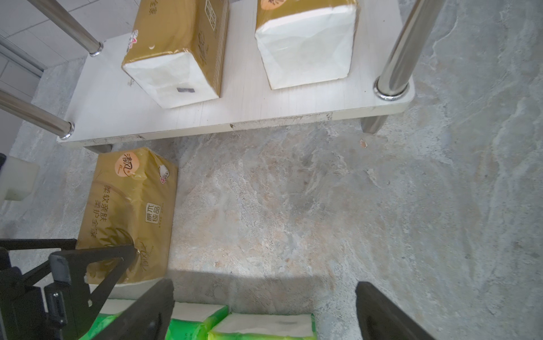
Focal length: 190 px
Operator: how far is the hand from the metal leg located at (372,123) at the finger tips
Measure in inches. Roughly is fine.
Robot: 9
